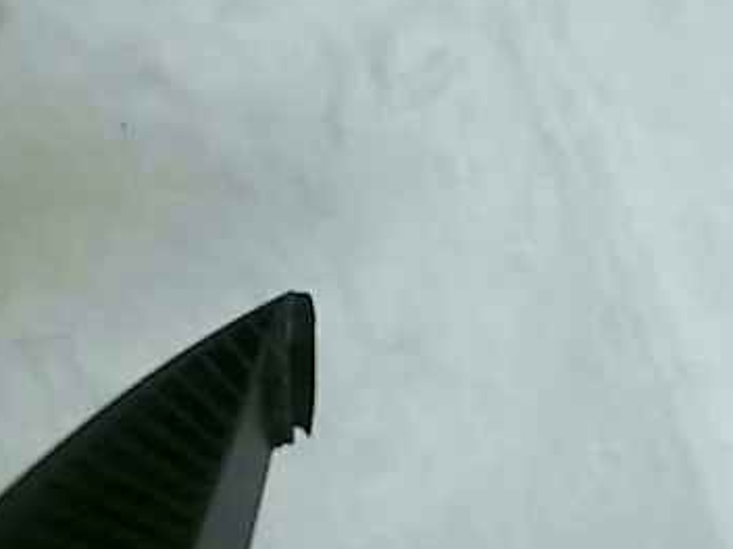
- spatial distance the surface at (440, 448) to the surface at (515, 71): 93 millimeters
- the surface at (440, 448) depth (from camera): 238 millimeters
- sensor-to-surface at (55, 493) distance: 92 millimeters
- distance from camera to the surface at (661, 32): 207 millimeters
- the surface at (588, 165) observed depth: 217 millimeters
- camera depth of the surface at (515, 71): 213 millimeters
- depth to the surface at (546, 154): 217 millimeters
